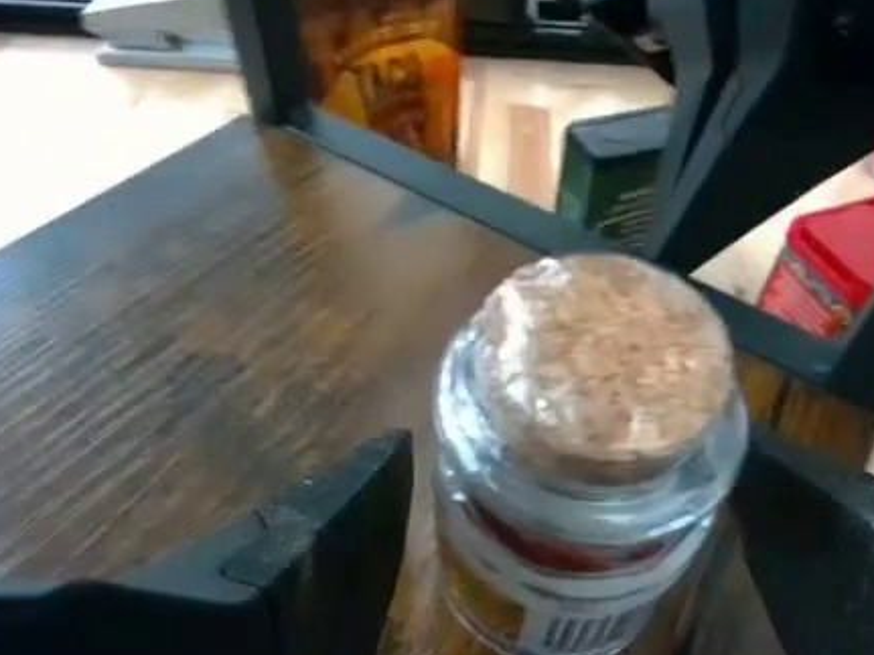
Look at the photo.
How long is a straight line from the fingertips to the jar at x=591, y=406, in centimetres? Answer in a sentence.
Right now, the jar at x=591, y=406 is 3.6 centimetres from the gripper tips.
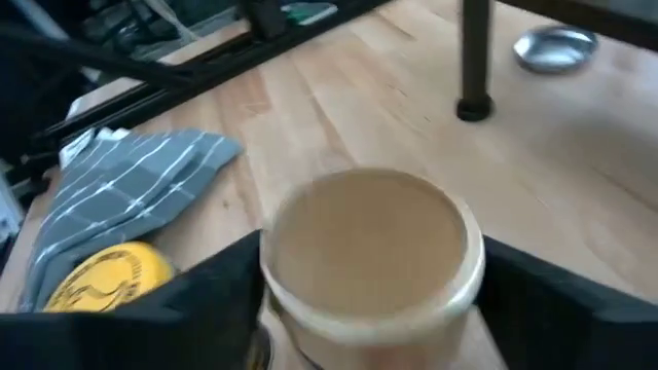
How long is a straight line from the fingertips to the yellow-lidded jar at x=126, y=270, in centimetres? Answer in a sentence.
Right now, the yellow-lidded jar at x=126, y=270 is 9.4 centimetres from the gripper tips.
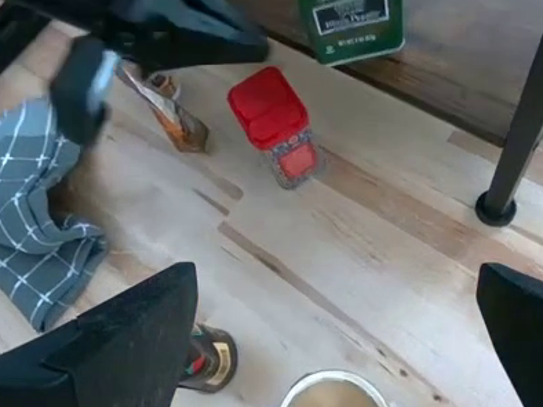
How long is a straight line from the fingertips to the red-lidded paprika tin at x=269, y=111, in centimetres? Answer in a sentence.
Right now, the red-lidded paprika tin at x=269, y=111 is 24.4 centimetres from the gripper tips.
